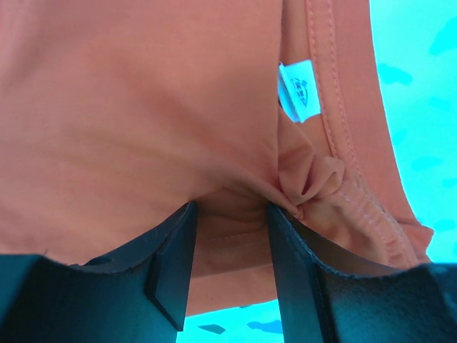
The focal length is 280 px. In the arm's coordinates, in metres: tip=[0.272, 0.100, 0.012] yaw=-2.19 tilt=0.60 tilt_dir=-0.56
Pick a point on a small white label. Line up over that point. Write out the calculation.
Small white label: at (297, 88)
Where the gripper would land: (231, 209)
Error right in the image ≈ 0.031 m
Error up in the image ≈ 0.061 m
Image right, in the arm's axes = (cos(yaw), sin(yaw)) = (cos(-2.19), sin(-2.19)) = (-0.580, -0.814)
Image up, in the arm's axes = (-sin(yaw), cos(yaw)) = (0.814, -0.580)
Move = error right × image right + error up × image up = 0.031 × (-0.580, -0.814) + 0.061 × (0.814, -0.580) = (0.032, -0.061) m
New position = tip + move = (0.272, 0.100) + (0.032, -0.061) = (0.304, 0.039) m
Length of the move = √(0.032² + (-0.061)²) = 0.069 m
Lined up already (within 0.02 m)? 0.069 ≥ 0.02, so no
